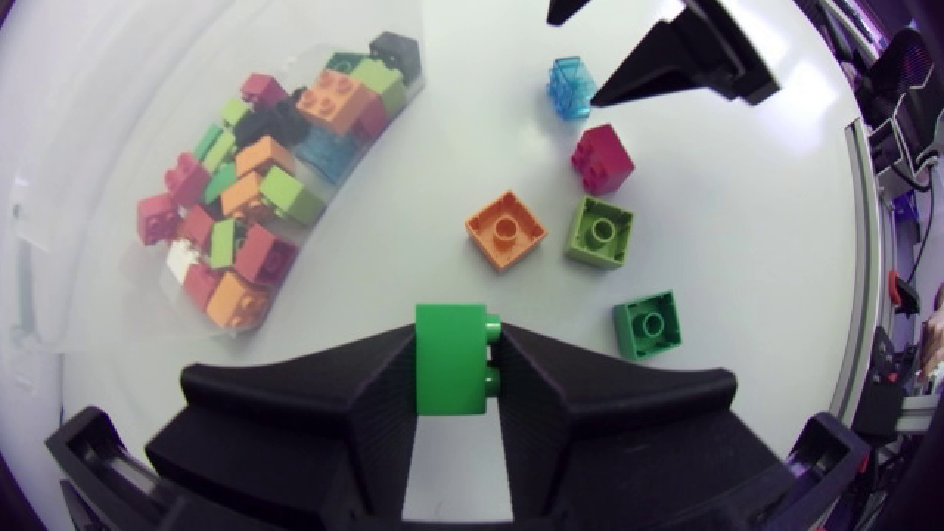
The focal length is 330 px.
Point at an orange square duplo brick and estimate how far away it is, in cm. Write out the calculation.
Position in the image: (506, 230)
Edges: (487, 206), (524, 254)
Size in the image = √((524 − 487)² + (254 − 206)²) = 61 px
True size ≈ 3.3 cm
Depth = focal length × true size ÷ size in the image = 330 × 3.3 ÷ 61 = 17.9 cm
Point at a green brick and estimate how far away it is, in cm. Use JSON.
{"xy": [598, 241], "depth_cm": 16.9}
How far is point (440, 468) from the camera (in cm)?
16.3
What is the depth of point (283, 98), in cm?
12.2
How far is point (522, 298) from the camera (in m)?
0.185
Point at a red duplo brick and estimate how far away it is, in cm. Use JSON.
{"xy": [267, 252], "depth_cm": 16.9}
